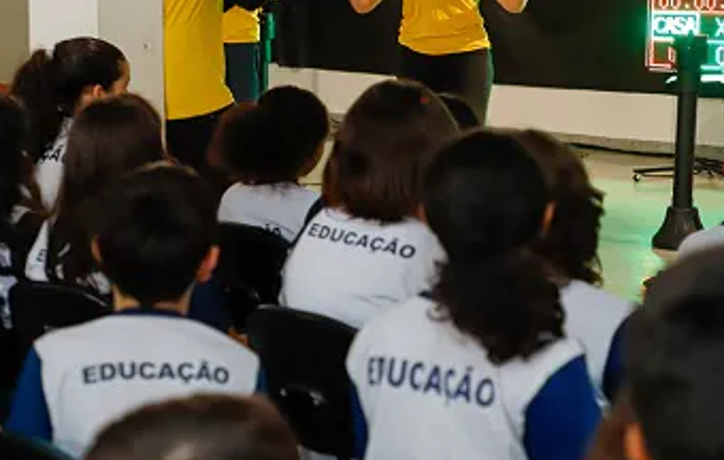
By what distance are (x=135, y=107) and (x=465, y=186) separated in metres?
1.37

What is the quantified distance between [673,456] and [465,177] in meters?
1.22

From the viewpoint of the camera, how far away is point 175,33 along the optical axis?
5491 mm

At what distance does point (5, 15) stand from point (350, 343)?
906cm

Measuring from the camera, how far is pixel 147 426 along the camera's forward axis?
1.50 m

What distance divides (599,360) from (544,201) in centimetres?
35

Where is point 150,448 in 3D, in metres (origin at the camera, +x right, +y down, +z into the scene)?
(-0.19, 0.20, 1.48)

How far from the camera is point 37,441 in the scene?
2.08m

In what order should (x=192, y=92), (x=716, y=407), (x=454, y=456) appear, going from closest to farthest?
(x=716, y=407)
(x=454, y=456)
(x=192, y=92)

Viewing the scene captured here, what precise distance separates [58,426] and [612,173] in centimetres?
675

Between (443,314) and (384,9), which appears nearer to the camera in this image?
(443,314)

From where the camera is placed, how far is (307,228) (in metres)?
3.18

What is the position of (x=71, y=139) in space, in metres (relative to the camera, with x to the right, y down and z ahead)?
(-0.62, -0.19, 3.49)

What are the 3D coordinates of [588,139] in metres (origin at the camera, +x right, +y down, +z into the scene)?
(1.36, -0.54, 9.64)

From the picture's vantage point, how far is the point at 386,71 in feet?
34.2

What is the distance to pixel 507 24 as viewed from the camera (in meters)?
9.79

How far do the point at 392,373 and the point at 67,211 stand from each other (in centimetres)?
125

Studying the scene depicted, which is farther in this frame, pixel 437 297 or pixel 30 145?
pixel 30 145

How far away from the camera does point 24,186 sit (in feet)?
11.3

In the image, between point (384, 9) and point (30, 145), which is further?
point (384, 9)

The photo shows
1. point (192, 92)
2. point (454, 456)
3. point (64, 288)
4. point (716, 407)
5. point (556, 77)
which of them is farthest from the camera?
point (556, 77)

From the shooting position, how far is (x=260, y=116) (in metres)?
3.78

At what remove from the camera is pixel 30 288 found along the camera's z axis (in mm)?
3012
